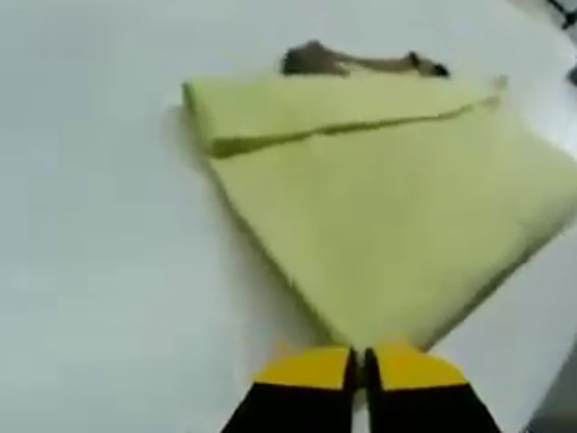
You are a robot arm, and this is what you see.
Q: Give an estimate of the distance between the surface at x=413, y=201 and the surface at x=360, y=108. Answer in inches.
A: 2.7 inches.
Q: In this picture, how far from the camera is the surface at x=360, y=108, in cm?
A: 23.7 centimetres.
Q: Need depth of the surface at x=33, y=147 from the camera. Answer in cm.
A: 15.3 centimetres.
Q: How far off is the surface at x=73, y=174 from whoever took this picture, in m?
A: 0.156 metres.
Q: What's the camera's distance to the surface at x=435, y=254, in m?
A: 0.199 metres.
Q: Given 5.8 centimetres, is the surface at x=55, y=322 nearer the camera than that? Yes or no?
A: No.
